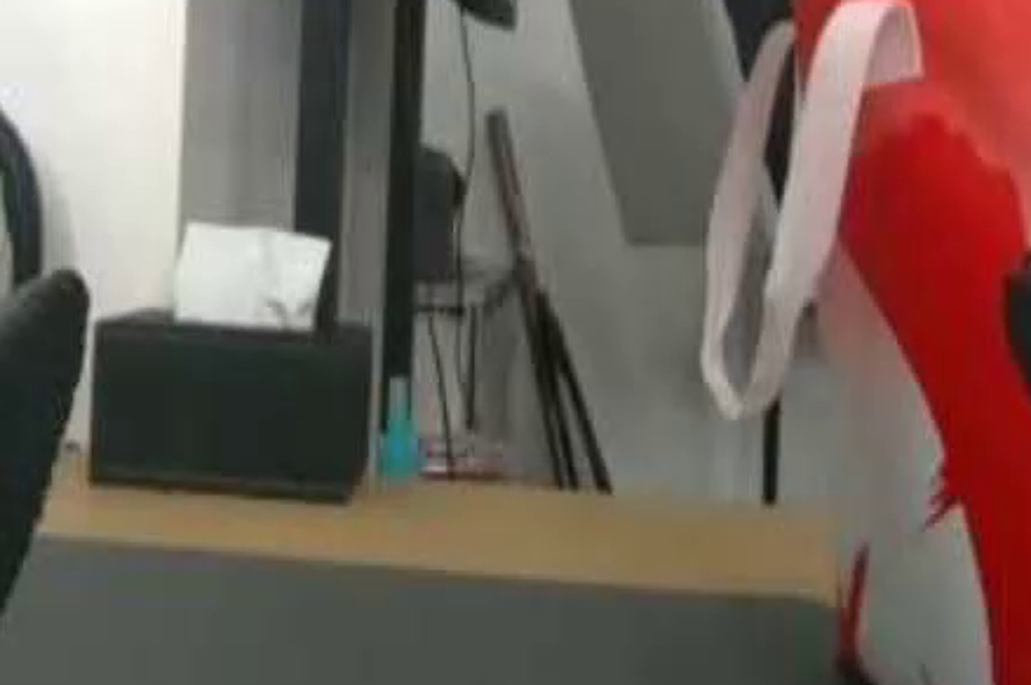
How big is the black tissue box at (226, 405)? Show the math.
Actual size ≈ 20.6 cm
Endpoints: (95, 397), (369, 415)
Size in the image = sqrt((369 - 95)^2 + (415 - 397)^2) = 275 px
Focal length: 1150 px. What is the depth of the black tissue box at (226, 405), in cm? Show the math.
Distance from the camera = focal length * actual size / size in the image = 1150 * 20.6 / 275 = 86.1 cm
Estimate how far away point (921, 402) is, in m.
0.409
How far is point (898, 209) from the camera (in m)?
0.410
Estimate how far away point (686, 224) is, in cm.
203.7
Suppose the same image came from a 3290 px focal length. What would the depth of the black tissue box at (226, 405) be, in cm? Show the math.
Distance from the camera = focal length * actual size / size in the image = 3290 * 20.6 / 275 = 246.5 cm
